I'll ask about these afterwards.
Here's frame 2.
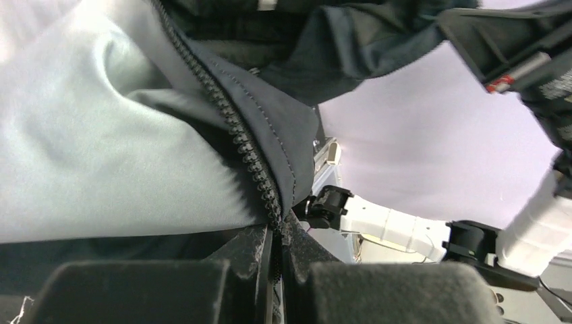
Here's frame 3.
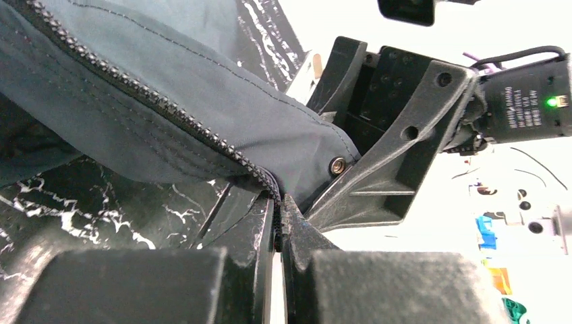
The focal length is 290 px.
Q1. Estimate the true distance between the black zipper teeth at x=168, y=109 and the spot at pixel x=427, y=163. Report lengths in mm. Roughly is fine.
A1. 143 mm

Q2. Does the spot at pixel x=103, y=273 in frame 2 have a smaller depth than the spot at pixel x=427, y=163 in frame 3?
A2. yes

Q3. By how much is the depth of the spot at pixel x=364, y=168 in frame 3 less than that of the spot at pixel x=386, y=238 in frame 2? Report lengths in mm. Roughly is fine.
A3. 397 mm

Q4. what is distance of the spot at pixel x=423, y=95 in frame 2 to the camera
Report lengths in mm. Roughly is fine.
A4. 690 mm

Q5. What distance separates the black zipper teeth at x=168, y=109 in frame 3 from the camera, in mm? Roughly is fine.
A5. 114 mm

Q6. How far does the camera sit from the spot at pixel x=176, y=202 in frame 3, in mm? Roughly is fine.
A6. 298 mm

